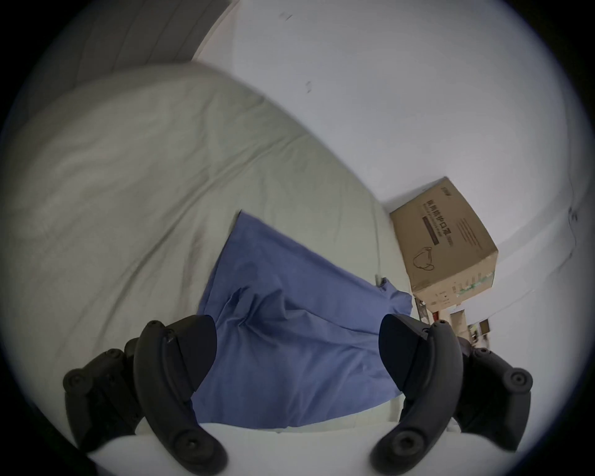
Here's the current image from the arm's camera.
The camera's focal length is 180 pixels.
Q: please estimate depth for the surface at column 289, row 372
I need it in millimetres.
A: About 201 mm.
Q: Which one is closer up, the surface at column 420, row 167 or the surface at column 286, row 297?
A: The surface at column 286, row 297.
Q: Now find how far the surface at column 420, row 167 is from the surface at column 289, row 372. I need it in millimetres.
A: About 1162 mm.
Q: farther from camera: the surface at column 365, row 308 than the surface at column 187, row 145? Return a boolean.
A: True
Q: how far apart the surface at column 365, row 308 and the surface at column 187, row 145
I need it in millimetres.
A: About 525 mm.
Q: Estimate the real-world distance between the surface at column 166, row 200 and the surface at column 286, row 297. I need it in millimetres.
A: About 228 mm.
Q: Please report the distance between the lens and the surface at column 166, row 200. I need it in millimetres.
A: About 196 mm.
